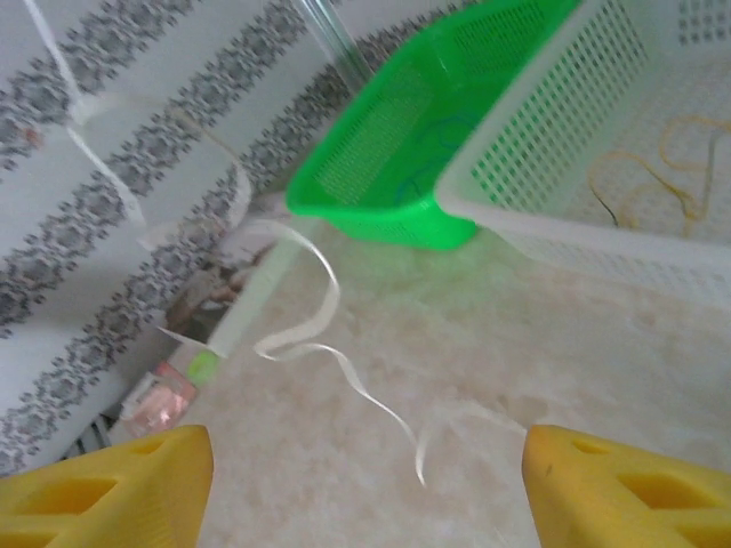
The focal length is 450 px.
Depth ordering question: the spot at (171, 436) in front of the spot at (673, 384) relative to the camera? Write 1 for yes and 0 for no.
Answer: 1
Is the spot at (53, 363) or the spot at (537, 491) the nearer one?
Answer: spot at (537, 491)
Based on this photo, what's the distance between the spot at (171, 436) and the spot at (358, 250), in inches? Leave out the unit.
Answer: 19.3
